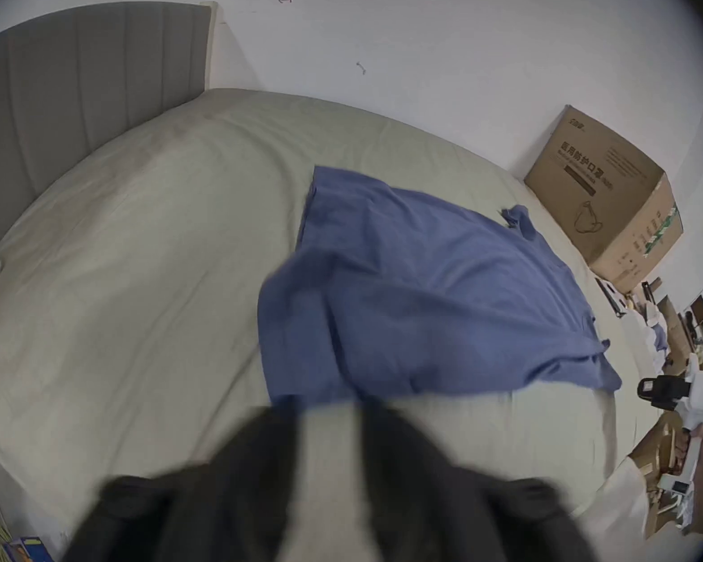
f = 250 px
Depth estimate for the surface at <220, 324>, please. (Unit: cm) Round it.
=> Somewhere near 19 centimetres.
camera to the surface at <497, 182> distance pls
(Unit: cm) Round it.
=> I'd say 76 centimetres.
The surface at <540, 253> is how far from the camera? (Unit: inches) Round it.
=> Somewhere near 19 inches.
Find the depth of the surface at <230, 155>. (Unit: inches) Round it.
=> Roughly 15 inches from the viewpoint.
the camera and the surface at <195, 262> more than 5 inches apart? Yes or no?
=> yes
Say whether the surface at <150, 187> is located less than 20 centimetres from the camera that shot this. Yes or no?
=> no
